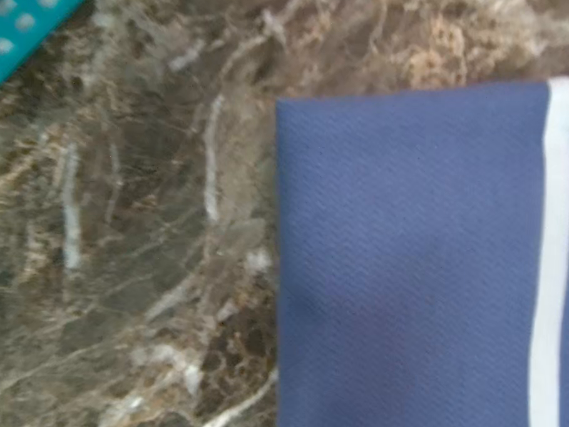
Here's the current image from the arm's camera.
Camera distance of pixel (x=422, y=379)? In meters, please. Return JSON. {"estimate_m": 0.124}
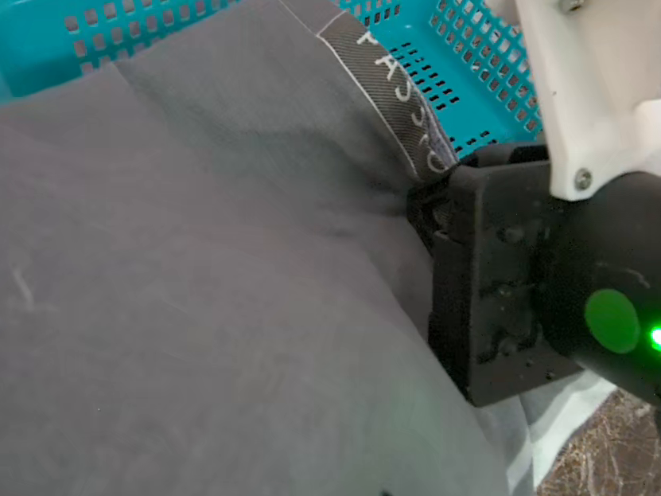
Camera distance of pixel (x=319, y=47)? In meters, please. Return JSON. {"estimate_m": 0.203}
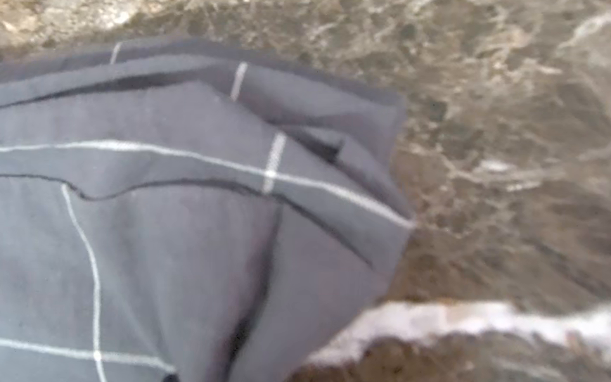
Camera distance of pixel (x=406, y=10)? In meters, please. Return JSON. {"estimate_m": 0.117}
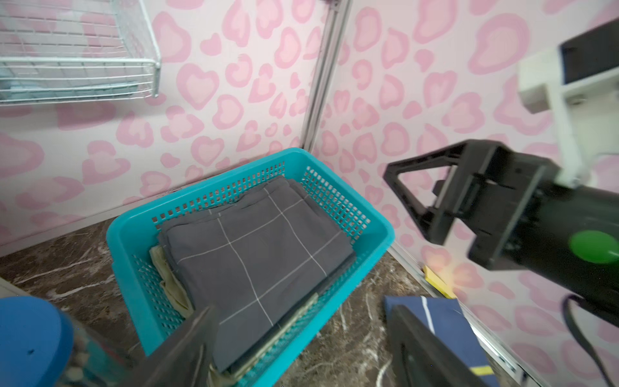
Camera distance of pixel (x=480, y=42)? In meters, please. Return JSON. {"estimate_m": 0.332}
